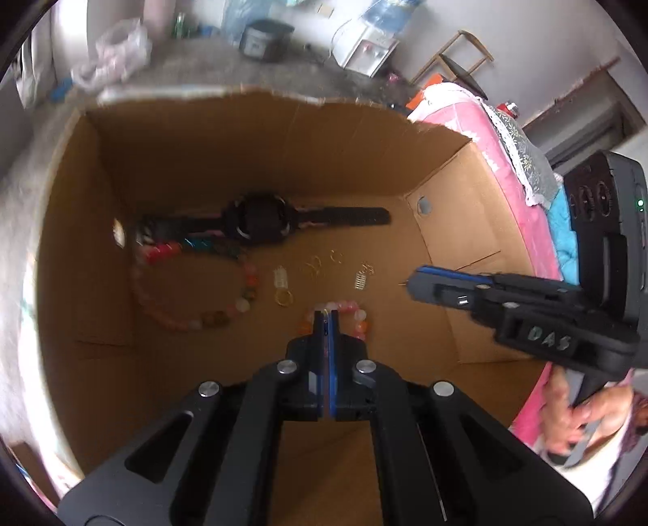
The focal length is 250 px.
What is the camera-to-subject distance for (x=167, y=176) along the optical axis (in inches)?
5.25

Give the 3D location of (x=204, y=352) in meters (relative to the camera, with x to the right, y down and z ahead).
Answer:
(-0.082, 0.064, 0.145)

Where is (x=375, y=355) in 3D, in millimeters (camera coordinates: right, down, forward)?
(43, 83, 198)

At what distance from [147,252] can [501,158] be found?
23.97 inches

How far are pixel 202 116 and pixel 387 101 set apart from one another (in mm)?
1554

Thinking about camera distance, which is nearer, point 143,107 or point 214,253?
point 143,107

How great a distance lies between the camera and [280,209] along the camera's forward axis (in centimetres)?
19.3

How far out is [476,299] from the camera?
98 mm

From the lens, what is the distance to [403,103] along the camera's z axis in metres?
1.373

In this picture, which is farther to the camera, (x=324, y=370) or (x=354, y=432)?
(x=354, y=432)

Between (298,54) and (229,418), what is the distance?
1.669m

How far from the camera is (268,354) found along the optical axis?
0.164m

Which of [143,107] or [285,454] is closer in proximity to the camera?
[143,107]

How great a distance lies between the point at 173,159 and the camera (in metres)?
0.123

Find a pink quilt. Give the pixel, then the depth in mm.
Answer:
[465,118], 439 mm

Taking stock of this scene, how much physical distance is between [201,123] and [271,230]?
0.315 ft

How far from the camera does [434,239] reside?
0.838 ft

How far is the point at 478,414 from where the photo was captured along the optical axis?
0.050 metres

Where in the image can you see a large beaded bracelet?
(190, 292)
